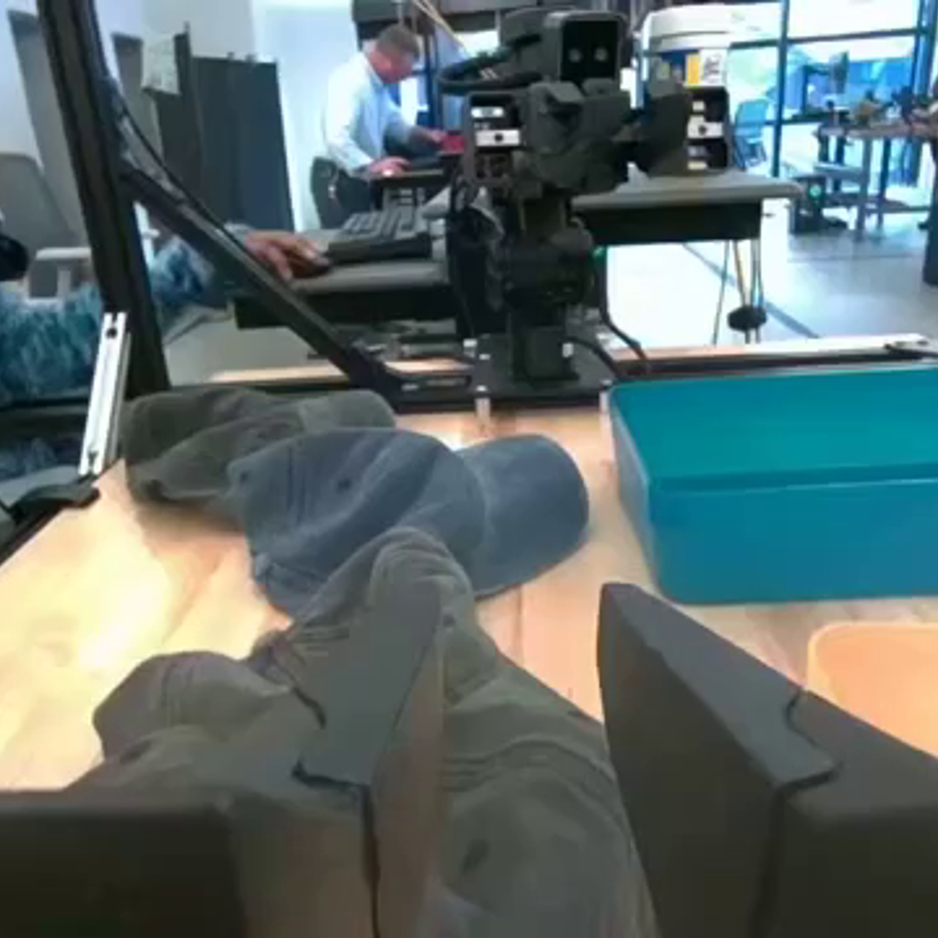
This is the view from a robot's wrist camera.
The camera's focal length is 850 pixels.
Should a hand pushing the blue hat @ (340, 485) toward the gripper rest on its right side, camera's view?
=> no
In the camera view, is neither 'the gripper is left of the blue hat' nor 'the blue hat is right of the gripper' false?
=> no
